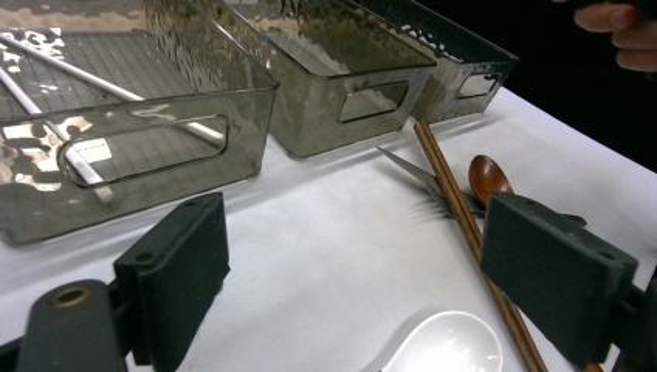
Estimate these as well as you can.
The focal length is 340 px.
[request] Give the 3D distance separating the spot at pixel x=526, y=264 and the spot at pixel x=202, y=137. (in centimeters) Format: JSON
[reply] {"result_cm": 24.2}
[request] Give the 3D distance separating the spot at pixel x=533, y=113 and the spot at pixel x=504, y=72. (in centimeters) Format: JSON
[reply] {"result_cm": 13.8}
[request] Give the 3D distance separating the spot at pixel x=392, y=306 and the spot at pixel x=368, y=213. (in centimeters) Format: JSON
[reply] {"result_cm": 7.6}
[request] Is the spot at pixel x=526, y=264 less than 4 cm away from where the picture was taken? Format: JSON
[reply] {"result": false}
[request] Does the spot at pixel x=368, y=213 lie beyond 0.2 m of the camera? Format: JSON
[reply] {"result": true}
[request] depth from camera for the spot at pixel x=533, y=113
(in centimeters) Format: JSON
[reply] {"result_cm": 50.5}
